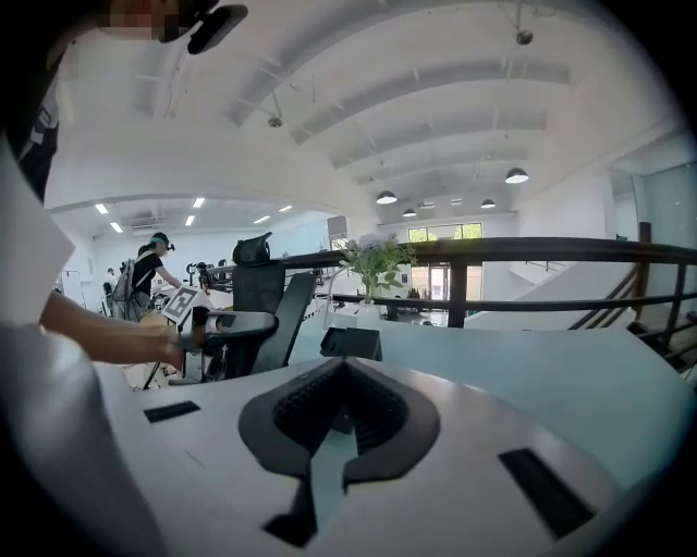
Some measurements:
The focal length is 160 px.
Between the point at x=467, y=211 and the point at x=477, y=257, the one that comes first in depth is the point at x=477, y=257.
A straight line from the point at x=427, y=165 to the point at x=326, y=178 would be 2.91m long.
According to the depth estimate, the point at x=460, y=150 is 3.09m from the camera.
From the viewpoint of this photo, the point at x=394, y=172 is 4.40m away.
